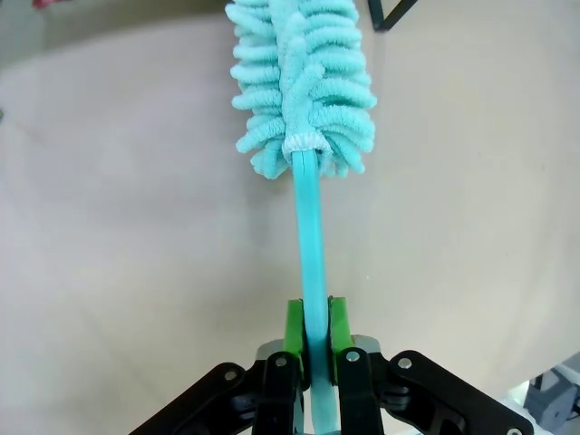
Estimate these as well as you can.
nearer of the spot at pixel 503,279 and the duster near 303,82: duster near 303,82
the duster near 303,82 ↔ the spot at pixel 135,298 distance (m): 0.209
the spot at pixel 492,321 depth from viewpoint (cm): 29.3
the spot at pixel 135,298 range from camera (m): 0.236
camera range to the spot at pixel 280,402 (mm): 84
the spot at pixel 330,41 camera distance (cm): 12.2
